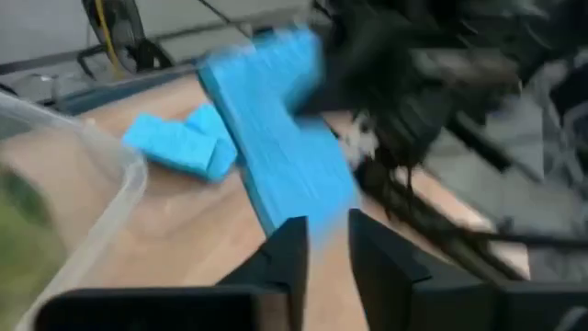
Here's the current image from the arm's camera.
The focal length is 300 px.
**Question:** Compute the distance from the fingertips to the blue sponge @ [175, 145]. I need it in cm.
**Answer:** 31.7

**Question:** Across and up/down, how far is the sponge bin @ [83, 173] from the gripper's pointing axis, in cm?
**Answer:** left 25.9 / down 6.7

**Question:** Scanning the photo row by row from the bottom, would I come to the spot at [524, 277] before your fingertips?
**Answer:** yes

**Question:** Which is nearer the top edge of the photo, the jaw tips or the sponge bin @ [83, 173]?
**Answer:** the sponge bin @ [83, 173]

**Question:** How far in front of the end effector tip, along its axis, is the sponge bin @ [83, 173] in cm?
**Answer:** 22.2

